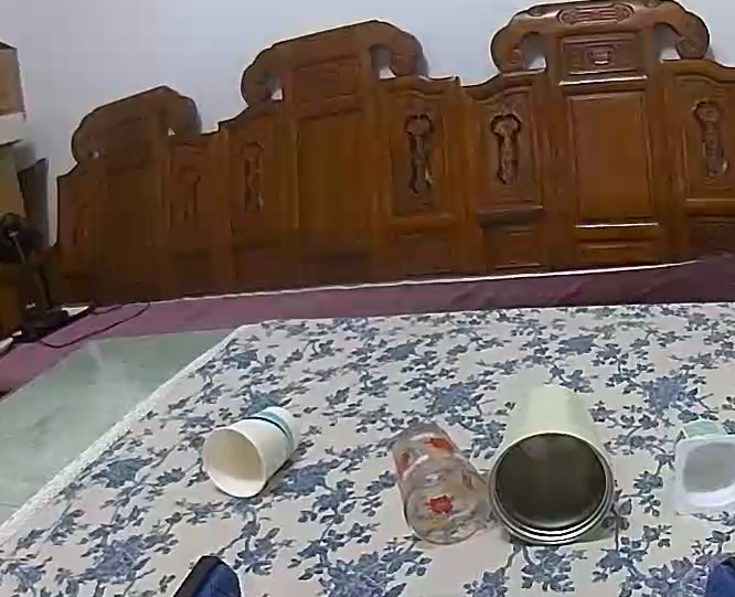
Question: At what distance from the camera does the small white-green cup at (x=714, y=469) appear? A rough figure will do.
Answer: 44 cm

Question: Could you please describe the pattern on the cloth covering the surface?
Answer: The cloth has a blue floral pattern with leafy stems on a pale background.

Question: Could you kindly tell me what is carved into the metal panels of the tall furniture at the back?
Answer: The panels are wooden, not metal; they have decorative carvings.

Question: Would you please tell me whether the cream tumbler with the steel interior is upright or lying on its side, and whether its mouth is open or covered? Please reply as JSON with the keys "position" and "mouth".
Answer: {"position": "lying on its side", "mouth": "open"}

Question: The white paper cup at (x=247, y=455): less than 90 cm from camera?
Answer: yes

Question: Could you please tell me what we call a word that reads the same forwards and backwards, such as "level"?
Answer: A palindrome

